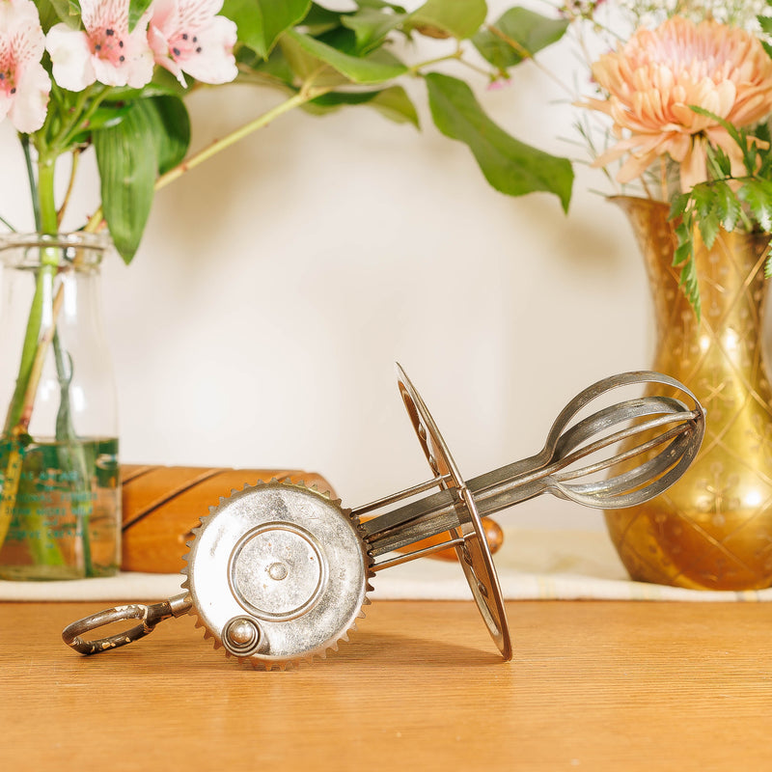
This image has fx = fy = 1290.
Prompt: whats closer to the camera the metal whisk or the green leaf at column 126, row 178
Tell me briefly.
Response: The metal whisk is in front.

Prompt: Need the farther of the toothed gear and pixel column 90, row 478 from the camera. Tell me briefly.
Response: Pixel column 90, row 478 is deeper.

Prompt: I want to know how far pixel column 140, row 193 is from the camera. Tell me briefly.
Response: Approximately 64.7cm.

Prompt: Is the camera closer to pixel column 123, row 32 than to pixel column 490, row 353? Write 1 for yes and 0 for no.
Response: 1

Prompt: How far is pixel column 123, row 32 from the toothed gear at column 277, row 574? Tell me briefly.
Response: It's about 24.3cm.

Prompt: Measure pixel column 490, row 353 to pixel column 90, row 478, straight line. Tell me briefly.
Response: Around 27.2cm.

